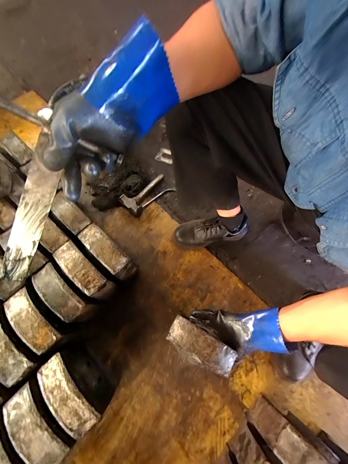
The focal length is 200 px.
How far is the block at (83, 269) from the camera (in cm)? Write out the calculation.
Edges: (61, 246), (108, 294)
Actual size across the view ≈ 17.9 cm
Size in pixels = √((108 - 61)² + (294 - 246)²) = 67 px
Depth = focal length · actual size / size in pixels = 200 · 17.9 / 67 = 53.4 cm
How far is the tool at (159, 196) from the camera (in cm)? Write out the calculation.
Edges: (141, 205), (175, 188)
Actual size across the view ≈ 15.5 cm
Size in pixels = √((175 - 141)² + (205 - 188)²) = 38 px
Depth = focal length · actual size / size in pixels = 200 · 15.5 / 38 = 81.6 cm
